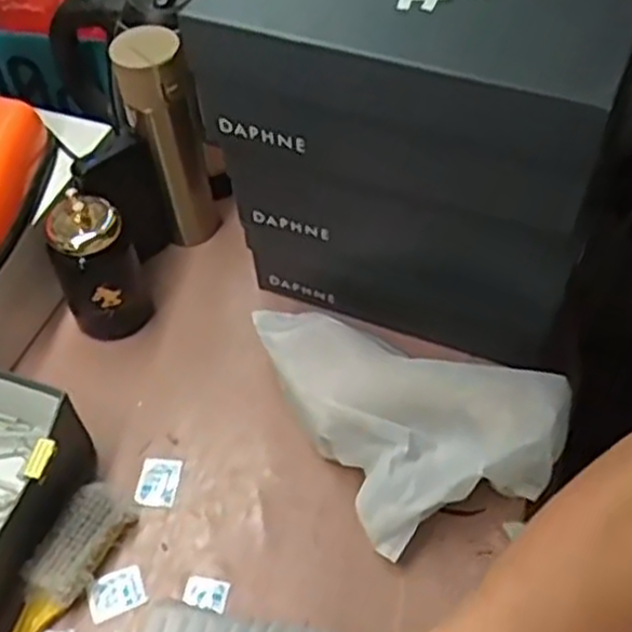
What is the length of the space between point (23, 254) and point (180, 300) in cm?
17.3

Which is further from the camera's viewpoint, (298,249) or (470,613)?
(298,249)

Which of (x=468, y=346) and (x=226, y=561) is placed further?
(x=468, y=346)

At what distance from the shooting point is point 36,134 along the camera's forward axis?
82.7 cm

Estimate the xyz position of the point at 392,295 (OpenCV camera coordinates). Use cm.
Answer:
(7.3, -2.0, 79.4)

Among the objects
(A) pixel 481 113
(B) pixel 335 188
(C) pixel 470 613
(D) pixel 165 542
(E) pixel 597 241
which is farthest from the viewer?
(E) pixel 597 241

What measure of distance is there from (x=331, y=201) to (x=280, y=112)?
0.093 m

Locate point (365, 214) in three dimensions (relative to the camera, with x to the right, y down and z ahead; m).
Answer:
(0.040, -0.081, 0.668)

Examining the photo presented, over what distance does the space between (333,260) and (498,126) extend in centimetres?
26.6

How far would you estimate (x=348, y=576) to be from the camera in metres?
0.700

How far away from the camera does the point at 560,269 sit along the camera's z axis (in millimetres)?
649

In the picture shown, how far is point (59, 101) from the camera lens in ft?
3.199

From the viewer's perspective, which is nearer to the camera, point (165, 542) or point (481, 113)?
point (481, 113)

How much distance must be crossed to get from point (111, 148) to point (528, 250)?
40.3 cm

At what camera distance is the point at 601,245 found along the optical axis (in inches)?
36.16

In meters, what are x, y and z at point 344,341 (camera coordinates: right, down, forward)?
(0.025, 0.023, 0.740)

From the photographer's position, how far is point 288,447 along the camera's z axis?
0.751 metres

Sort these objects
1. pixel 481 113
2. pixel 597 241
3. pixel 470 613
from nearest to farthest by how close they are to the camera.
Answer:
pixel 470 613, pixel 481 113, pixel 597 241

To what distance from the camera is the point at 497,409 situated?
692mm

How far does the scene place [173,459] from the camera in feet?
2.492

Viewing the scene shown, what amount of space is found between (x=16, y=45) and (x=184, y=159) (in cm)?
26.2

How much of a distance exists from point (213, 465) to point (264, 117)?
320mm

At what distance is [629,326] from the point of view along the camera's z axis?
97.3 cm
